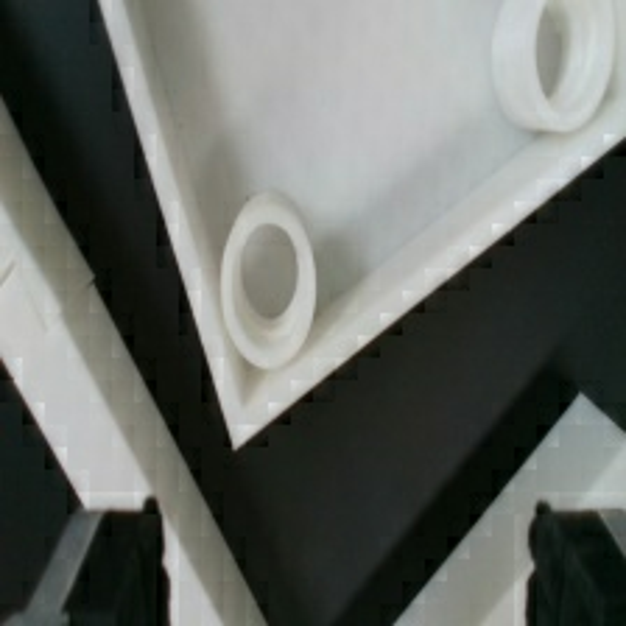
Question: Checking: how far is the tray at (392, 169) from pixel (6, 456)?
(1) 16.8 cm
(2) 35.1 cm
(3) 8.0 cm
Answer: 1

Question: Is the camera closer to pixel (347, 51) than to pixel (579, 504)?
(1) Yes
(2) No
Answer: 1

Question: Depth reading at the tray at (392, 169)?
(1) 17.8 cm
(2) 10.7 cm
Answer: 1

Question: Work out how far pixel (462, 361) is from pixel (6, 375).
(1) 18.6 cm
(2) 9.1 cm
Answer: 1

